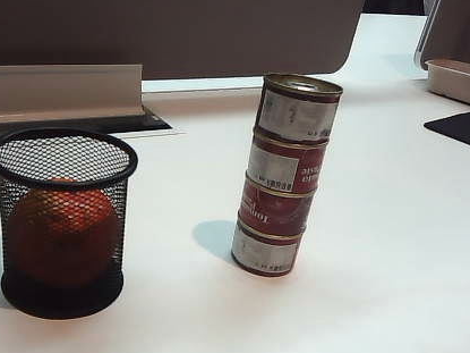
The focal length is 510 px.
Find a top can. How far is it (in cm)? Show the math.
Pixel: (298, 104)
Endpoints: (260, 101), (333, 115)
Span in pixels = sqrt((333 - 260)^2 + (115 - 101)^2) = 74 px
Actual span: about 4.9 cm
Distance = focal length * actual span / span in pixels = 510 * 4.9 / 74 = 33.8 cm
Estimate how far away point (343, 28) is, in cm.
87.2
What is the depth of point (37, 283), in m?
0.33
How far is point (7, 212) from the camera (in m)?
0.32
